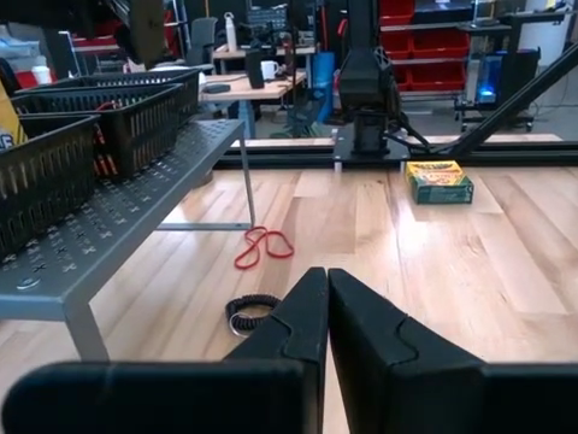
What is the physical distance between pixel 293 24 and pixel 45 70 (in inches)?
81.15

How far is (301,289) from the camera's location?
89mm

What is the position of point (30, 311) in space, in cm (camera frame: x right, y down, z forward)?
(-11.1, 4.1, 16.7)

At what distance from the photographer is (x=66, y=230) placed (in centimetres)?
22.1

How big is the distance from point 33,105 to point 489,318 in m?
0.451

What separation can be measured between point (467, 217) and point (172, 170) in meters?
0.364

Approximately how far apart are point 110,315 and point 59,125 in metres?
0.189

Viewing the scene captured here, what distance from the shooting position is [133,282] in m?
0.411

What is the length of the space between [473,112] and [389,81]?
3.480 metres

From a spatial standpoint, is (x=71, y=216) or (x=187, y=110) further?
(x=187, y=110)

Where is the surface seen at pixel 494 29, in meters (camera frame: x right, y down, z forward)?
(1.771, -1.614, 3.330)

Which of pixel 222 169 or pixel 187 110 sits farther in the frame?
pixel 222 169

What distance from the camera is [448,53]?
3666 mm

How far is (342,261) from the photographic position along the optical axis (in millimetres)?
419

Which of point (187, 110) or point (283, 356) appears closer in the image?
point (283, 356)

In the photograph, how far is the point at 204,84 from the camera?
2064 millimetres

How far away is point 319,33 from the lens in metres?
3.782

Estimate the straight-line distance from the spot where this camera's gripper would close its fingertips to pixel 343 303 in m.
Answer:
0.027

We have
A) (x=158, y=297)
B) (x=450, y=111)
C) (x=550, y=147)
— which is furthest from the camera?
(x=450, y=111)

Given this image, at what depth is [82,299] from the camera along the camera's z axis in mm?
176

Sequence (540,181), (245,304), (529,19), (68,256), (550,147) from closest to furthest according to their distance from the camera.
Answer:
1. (68,256)
2. (245,304)
3. (540,181)
4. (550,147)
5. (529,19)

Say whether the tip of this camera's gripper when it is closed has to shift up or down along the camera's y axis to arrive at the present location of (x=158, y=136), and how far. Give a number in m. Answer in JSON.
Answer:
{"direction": "up", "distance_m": 0.085}

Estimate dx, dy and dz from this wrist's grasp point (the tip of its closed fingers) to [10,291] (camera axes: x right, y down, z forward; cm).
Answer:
(-13.4, 1.3, 6.2)

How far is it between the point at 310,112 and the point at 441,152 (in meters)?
1.949

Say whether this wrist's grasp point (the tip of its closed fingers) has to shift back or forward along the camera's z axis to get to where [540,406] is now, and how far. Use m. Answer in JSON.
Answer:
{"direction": "back", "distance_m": 0.074}

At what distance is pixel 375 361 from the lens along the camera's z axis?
0.206 ft

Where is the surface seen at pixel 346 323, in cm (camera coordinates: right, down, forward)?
(1.2, 2.2, 8.0)
